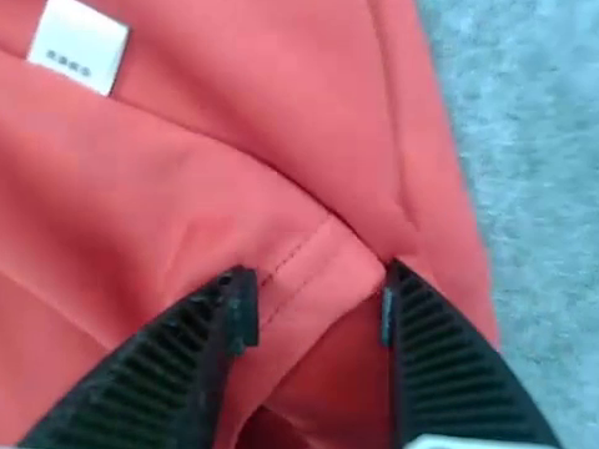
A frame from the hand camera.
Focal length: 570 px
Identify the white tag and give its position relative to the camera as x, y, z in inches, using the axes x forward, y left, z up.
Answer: (4.9, 1.8, 1.4)
